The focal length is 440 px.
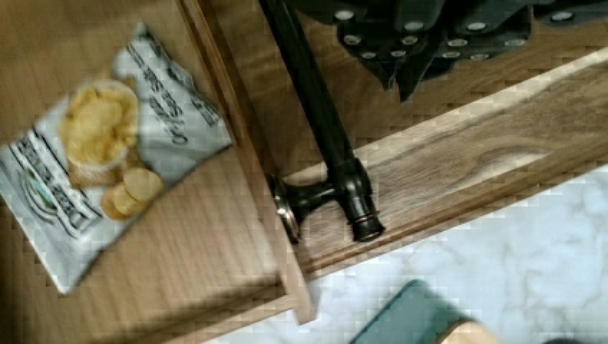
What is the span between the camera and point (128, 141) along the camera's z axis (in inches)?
12.64

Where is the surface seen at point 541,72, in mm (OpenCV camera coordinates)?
(195, -81, 376)

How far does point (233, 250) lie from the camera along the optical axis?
359 mm

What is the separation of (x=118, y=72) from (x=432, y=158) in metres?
0.260

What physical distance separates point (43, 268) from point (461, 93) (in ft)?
1.238

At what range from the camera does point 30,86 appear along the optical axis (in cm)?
38.2

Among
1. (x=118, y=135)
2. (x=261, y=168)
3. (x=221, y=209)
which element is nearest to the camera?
(x=261, y=168)

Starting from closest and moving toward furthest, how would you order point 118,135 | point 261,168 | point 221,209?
1. point 261,168
2. point 118,135
3. point 221,209

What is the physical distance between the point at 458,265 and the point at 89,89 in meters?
0.330

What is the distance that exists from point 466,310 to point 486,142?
0.143 metres

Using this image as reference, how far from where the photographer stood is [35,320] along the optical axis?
1.191ft

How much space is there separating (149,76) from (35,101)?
129 mm

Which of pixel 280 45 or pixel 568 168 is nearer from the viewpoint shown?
pixel 280 45

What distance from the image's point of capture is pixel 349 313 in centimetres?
38.0

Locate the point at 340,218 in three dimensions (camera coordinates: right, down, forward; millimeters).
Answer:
(25, 43, 373)

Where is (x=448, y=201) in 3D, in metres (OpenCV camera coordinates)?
(0.115, 0.029, 0.372)

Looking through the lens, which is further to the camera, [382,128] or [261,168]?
[382,128]

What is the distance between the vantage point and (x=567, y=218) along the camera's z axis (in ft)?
1.240

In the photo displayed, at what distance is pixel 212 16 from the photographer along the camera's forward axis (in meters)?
0.385

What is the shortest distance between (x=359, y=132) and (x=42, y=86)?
0.275 metres

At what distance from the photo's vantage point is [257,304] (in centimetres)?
29.0

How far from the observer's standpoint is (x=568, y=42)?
0.378m

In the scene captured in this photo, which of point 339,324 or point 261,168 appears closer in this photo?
point 261,168
